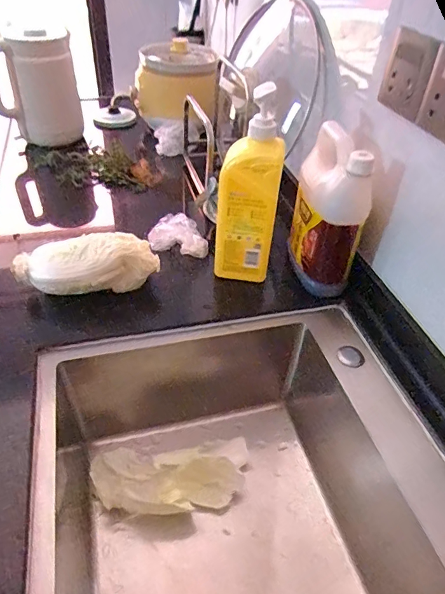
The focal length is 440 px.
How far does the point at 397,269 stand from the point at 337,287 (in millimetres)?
91

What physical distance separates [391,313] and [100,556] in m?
0.516

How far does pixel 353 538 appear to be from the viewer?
2.380 feet

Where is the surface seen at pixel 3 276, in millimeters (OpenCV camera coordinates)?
(-323, -30, 643)

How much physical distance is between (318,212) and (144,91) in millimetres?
762

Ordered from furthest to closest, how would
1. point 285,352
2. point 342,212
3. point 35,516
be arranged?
1. point 285,352
2. point 342,212
3. point 35,516

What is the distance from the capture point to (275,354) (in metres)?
0.688

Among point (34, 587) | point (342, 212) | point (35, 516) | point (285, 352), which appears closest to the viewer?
point (34, 587)

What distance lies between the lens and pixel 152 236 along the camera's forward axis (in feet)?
2.358

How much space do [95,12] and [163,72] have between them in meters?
0.589

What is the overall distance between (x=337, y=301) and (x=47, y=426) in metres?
0.444

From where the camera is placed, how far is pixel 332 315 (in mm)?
667

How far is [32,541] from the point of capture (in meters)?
0.408

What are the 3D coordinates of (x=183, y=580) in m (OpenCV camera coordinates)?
(-0.051, 0.373, 0.574)

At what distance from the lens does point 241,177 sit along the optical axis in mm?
579

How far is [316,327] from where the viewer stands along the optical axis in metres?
0.652

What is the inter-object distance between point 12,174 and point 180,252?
0.731 metres

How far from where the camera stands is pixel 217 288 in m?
0.732

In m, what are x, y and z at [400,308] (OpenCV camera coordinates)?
(0.255, 0.017, 0.624)

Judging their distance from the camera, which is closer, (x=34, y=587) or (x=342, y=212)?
(x=34, y=587)

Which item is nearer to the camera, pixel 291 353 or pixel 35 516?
pixel 35 516

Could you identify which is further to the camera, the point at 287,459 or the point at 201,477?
the point at 287,459

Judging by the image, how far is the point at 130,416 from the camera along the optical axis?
2.481ft
